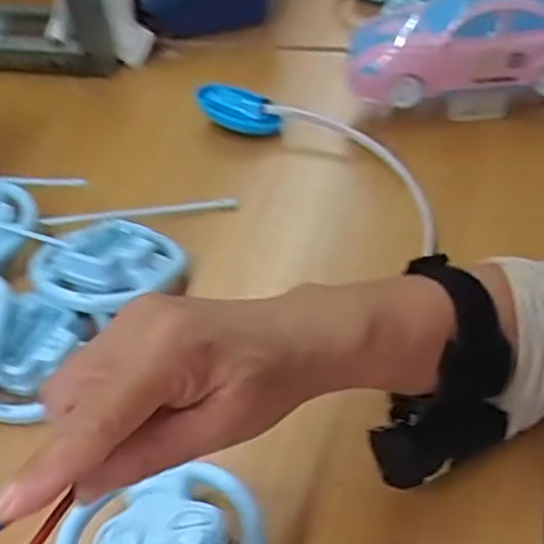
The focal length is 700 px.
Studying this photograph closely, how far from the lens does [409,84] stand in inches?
22.07

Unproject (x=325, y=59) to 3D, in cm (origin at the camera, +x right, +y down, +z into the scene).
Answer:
(5.1, -20.3, 70.0)

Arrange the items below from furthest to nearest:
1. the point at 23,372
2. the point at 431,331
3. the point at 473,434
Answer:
the point at 23,372, the point at 473,434, the point at 431,331

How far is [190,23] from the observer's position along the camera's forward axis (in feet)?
2.34

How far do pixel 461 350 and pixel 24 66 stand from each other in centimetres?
55.9

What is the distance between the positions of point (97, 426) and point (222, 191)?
1.221 feet

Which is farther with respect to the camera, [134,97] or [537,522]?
[134,97]

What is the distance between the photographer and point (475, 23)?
0.54 metres

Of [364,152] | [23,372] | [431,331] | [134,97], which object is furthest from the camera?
[134,97]

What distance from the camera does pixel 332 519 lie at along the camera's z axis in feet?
1.22

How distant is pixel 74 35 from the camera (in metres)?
0.69

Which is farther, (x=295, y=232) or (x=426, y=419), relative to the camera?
(x=295, y=232)

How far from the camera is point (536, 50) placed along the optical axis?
535 mm

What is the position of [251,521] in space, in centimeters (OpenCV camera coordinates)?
(-1.0, 12.4, 33.5)

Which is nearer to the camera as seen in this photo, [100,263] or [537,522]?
[537,522]

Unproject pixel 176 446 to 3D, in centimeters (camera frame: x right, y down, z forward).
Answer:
(-3.5, 6.4, 24.7)

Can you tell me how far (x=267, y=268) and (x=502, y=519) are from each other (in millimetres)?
261

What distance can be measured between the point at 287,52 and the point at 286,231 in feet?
0.77

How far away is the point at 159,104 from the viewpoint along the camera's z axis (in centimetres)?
70.5

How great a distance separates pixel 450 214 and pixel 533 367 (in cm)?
125.8

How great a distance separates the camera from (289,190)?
0.57 meters

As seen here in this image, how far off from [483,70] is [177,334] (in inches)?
15.89

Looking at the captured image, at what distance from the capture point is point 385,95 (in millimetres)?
573
